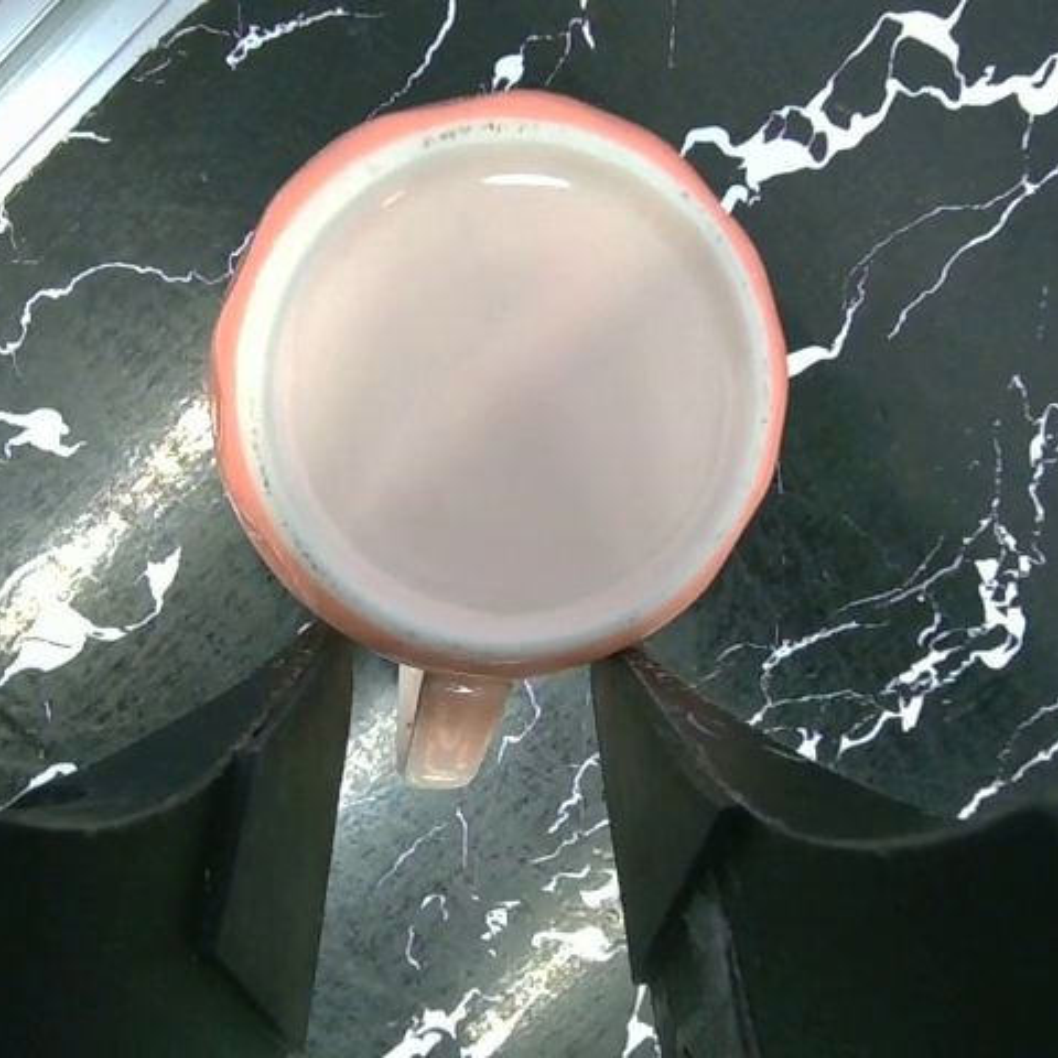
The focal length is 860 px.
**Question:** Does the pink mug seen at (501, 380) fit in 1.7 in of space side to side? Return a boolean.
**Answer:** false

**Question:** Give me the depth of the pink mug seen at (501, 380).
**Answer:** 11.4 cm

